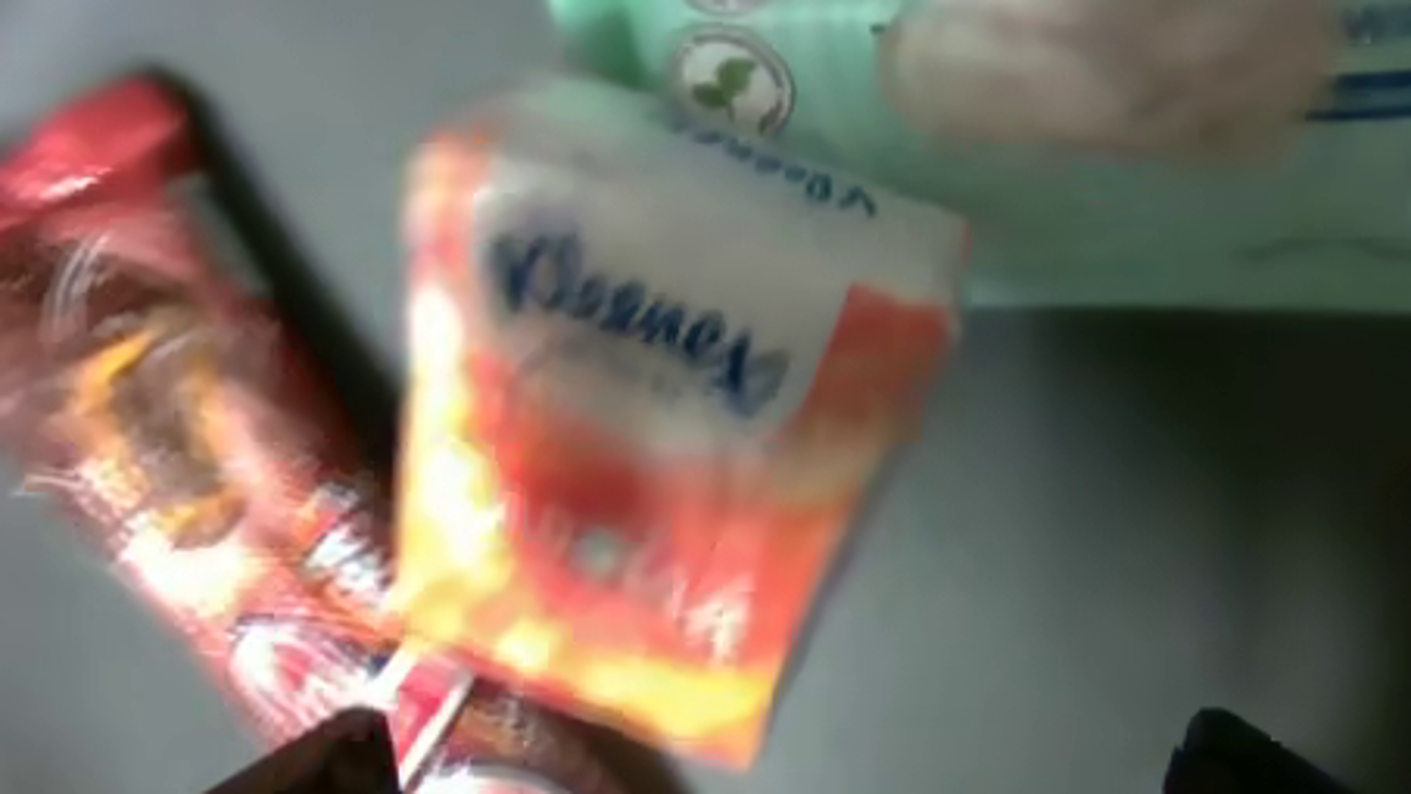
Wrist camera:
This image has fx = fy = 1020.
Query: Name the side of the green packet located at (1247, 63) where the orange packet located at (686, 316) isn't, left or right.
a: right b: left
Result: a
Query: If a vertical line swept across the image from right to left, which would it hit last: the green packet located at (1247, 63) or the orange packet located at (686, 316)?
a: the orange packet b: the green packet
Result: a
